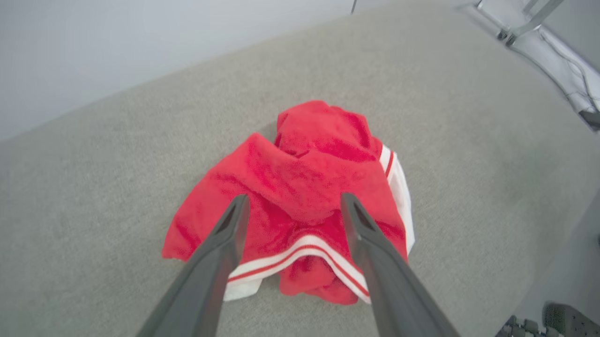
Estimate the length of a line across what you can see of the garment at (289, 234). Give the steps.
Physical size: about 20.1 cm
Opposite edges: (233, 298), (376, 138)
Size in the image = sqrt((376 - 233)^2 + (298 - 138)^2) = 215 px
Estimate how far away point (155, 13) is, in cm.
35.5
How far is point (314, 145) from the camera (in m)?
0.19
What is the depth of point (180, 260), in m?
0.21
